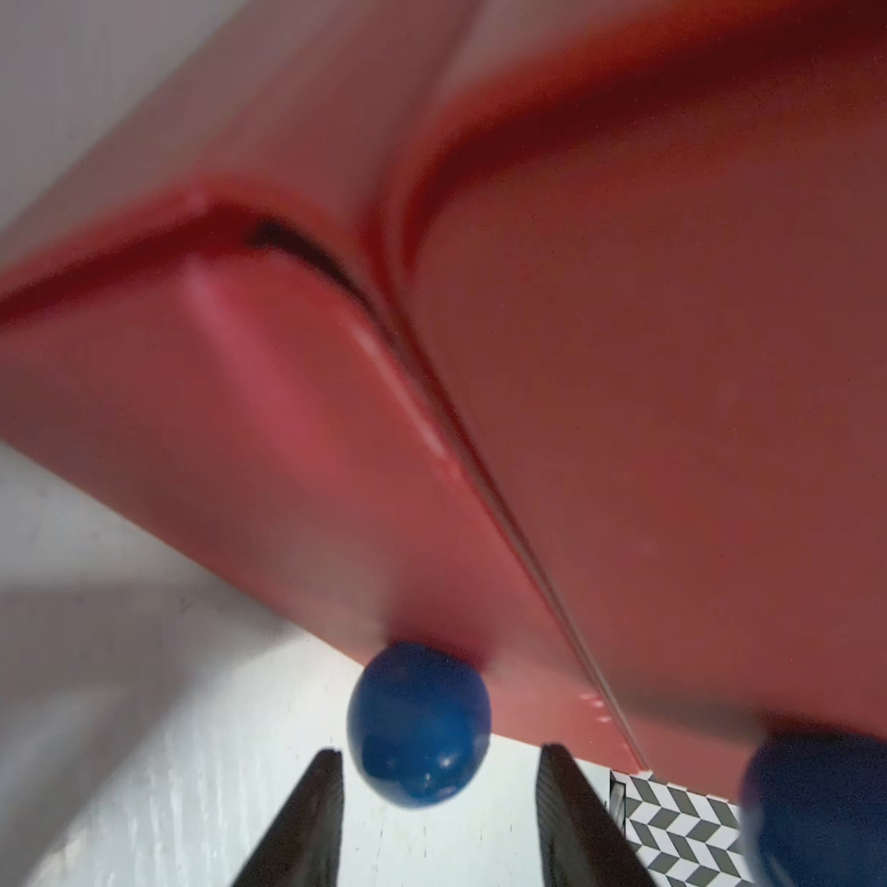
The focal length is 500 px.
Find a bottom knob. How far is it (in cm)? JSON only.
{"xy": [419, 723], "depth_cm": 9.7}
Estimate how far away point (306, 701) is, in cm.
13.7
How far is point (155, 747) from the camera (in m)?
0.099
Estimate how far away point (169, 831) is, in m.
0.100
